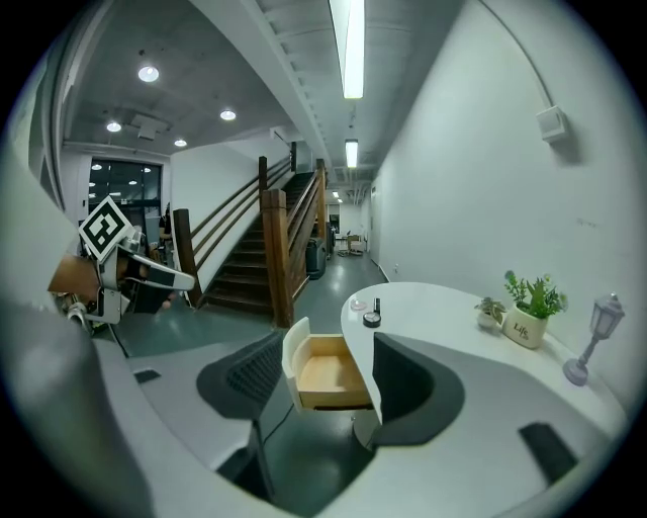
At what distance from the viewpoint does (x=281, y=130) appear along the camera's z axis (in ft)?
15.00

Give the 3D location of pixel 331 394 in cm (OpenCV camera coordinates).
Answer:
(1.0, 34.3, 31.4)

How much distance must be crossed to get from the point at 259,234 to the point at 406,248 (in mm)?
2458

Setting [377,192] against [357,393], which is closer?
[357,393]

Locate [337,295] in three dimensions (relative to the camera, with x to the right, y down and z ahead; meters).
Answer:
(0.142, 0.521, 2.139)

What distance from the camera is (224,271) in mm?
2166

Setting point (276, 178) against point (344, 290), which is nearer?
point (344, 290)

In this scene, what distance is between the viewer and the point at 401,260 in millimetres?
1752

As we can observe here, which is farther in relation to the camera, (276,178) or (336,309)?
(276,178)

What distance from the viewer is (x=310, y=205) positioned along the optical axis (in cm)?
252.4

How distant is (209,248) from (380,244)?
10.040ft

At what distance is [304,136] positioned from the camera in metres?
2.05

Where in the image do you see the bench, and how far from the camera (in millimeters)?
[435, 304], 452 millimeters

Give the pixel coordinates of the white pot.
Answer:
(525,328)

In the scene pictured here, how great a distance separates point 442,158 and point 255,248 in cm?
269.5

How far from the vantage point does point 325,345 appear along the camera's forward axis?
1.750ft

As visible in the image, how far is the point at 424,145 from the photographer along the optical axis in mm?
973

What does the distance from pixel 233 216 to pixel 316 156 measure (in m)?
2.06

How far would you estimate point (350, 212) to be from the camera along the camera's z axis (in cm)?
498.2
